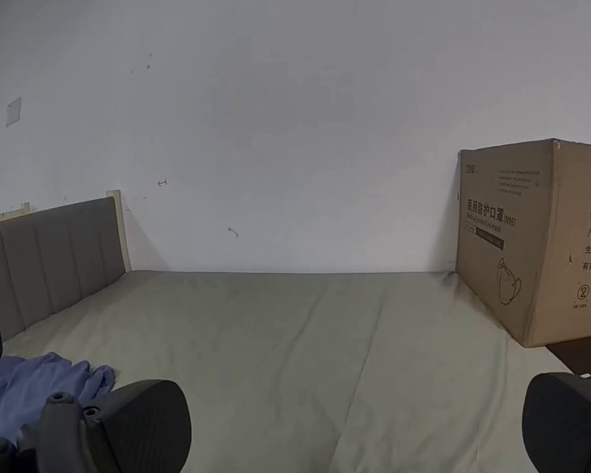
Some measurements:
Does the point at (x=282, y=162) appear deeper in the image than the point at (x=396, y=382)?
yes
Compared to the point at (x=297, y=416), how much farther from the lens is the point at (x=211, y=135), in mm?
731 mm
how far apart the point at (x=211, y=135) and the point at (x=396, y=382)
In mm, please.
1109 mm
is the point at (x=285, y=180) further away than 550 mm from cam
yes
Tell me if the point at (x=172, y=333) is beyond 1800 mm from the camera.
no
